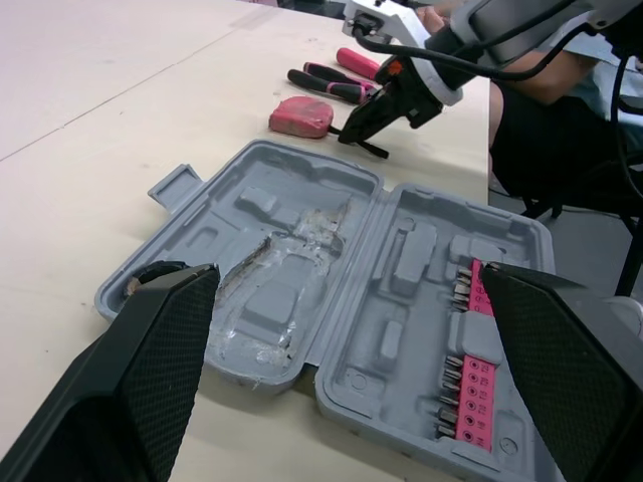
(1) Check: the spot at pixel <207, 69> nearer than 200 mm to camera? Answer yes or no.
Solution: no
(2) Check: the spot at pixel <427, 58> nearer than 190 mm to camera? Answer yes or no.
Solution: no
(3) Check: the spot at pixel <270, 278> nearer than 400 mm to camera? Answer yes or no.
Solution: yes
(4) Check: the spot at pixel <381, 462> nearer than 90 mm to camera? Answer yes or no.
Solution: no
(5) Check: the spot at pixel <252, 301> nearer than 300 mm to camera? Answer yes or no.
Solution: yes
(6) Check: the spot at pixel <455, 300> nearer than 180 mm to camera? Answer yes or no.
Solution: no
